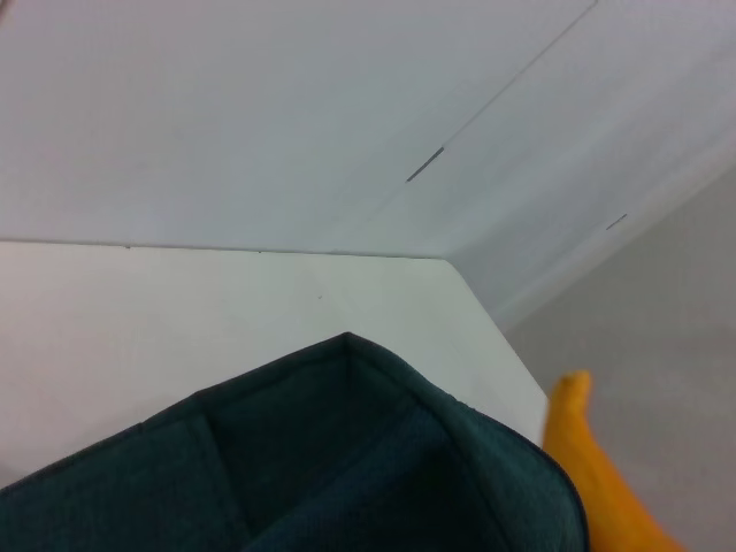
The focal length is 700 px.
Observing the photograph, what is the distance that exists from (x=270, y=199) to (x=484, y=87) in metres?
0.185

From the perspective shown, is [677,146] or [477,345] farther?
[677,146]

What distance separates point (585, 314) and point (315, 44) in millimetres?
1361

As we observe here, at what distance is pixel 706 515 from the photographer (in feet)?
4.985

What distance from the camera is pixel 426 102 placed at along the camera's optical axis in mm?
509

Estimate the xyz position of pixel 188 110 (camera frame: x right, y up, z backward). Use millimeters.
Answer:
(-93, 91, -378)

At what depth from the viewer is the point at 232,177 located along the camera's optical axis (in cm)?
45.7

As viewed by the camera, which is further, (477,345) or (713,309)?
(713,309)

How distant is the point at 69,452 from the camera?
1.115 ft

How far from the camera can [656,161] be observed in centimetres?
103.0

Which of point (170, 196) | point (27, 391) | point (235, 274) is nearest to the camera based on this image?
point (27, 391)

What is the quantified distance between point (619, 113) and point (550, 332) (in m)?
0.965

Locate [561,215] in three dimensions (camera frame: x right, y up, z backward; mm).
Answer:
(286, 91, -1001)

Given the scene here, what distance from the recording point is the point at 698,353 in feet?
4.989

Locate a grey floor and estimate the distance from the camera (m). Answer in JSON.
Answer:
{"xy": [667, 312], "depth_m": 1.544}

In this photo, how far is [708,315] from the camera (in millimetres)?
1509

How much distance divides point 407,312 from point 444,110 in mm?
232

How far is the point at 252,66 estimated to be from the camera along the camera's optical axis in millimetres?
375
